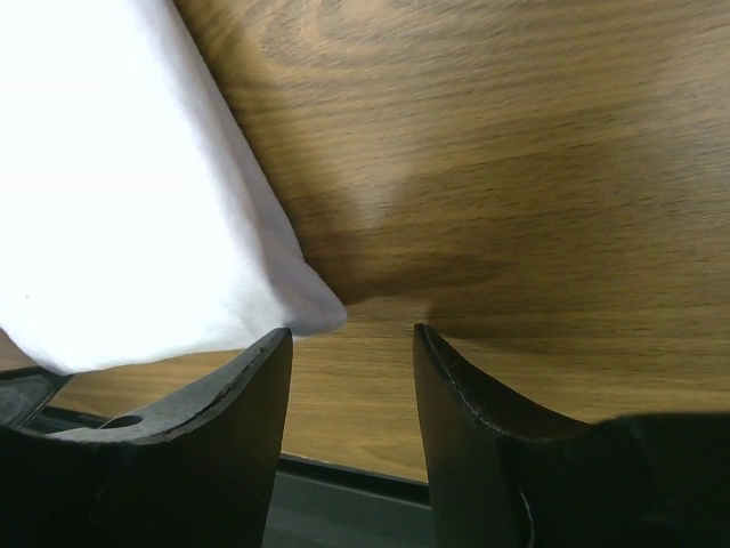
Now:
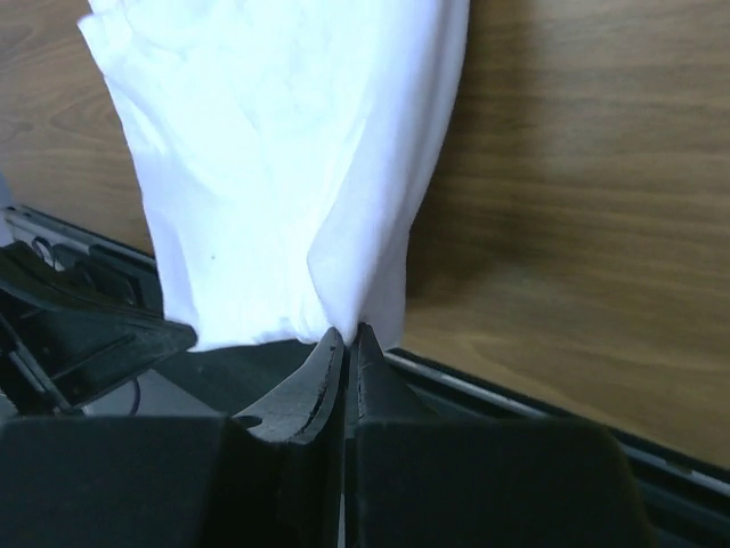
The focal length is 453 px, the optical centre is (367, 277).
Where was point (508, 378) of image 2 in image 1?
[401, 470]
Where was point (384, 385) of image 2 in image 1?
on the gripper
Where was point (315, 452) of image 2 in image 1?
on the gripper
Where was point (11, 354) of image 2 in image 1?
out of view
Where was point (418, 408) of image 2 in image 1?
on the gripper
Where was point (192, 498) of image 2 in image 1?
on the gripper
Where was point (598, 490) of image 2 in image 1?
on the gripper
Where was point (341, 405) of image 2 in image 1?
on the gripper
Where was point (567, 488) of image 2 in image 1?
on the gripper
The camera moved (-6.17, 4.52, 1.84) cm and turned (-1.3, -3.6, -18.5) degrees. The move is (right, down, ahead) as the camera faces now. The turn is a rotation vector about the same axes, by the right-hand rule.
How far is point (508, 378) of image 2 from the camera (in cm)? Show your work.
In image 1: (401, 470)
Lens distortion: small
With the camera's turn undone = (401, 470) rotated by (1.3, 3.6, 18.5) degrees = (368, 464)
Shift in x = 368 − 508 = -140 px
Pixels from centre = 368 − 367 = 1 px
Depth = (focal length × move right − pixels from centre × move ahead) ÷ shift = (453 × (-6.17) − 1 × 1.84) ÷ (-140) = (-2795.01 − 1.84) ÷ (-140) = -2796.85 ÷ (-140) = 20.0 cm
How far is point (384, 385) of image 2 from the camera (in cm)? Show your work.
In image 1: it moves with the camera, so can't triangulate
Estimated depth ≈ 9.3 cm
